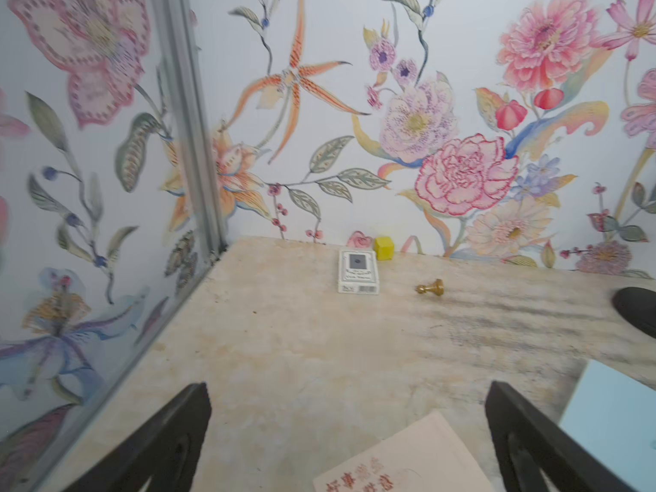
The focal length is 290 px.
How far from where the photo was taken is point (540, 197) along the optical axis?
0.453 meters

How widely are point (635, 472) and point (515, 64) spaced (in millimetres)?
440

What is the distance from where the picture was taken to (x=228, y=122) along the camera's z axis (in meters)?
0.473

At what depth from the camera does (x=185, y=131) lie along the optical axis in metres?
0.460

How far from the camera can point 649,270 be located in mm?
488

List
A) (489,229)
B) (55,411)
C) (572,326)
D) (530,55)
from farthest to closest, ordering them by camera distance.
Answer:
(489,229) > (572,326) > (530,55) > (55,411)

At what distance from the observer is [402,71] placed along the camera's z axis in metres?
0.398

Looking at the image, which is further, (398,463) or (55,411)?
(55,411)

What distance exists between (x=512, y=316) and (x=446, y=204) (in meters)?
0.193

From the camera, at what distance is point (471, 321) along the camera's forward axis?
405mm

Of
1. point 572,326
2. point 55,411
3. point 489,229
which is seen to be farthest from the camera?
point 489,229

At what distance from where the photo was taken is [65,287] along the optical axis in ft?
1.061

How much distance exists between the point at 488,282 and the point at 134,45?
59.8 centimetres

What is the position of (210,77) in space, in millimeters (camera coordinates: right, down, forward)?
(-174, -238, 444)

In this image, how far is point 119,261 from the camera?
385 mm

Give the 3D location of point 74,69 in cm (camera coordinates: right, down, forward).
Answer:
(-25.2, -16.6, 30.5)

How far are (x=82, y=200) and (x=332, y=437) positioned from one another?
34.8cm

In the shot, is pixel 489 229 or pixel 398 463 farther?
pixel 489 229

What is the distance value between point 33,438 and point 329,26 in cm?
54.4

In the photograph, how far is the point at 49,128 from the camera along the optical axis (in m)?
0.290

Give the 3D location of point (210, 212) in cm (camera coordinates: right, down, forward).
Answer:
(-20.9, -5.6, 53.5)

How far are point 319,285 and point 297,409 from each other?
18.8 cm

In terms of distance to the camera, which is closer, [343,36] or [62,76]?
[62,76]
